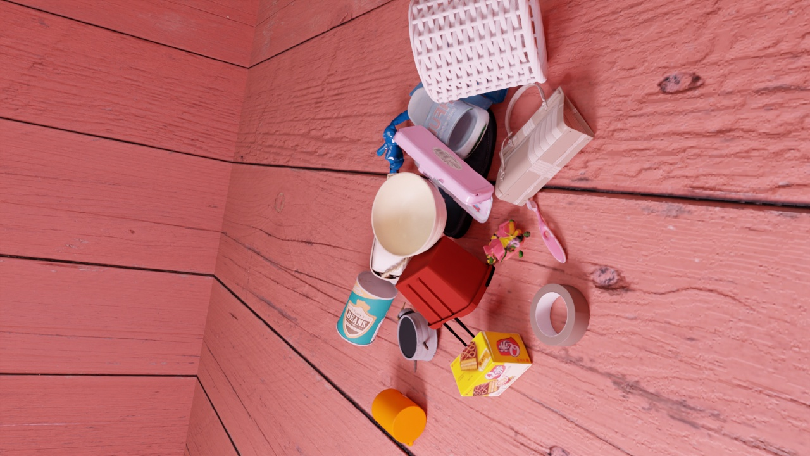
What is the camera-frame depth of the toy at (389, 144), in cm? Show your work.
Opposite edges: (399, 113), (392, 173)
Physical span parallel to the image plane ≈ 14.2 cm
Span in the image = sqrt((399 - 392)^2 + (173 - 113)^2) = 60 px
Focal length ≈ 580 px
Distance from the camera = focal length * physical span / span in the image = 580 * 14.2 / 60 = 137.3 cm
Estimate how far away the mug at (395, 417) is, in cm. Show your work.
Opposite edges: (375, 396), (421, 434)
Physical span parallel to the image plane ≈ 12.2 cm
Span in the image = sqrt((421 - 375)^2 + (434 - 396)^2) = 60 px
Distance from the camera = focal length * physical span / span in the image = 580 * 12.2 / 60 = 117.9 cm
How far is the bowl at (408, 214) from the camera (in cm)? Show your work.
Opposite edges: (408, 172), (408, 257)
Physical span parallel to the image plane ≈ 15.3 cm
Span in the image = 257 - 172 = 85 px
Distance from the camera = focal length * physical span / span in the image = 580 * 15.3 / 85 = 104.4 cm
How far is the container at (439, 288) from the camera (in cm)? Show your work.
Opposite edges: (475, 255), (429, 327)
Physical span parallel to the image plane ≈ 15.4 cm
Span in the image = sqrt((475 - 429)^2 + (327 - 255)^2) = 85 px
Distance from the camera = focal length * physical span / span in the image = 580 * 15.4 / 85 = 105.1 cm
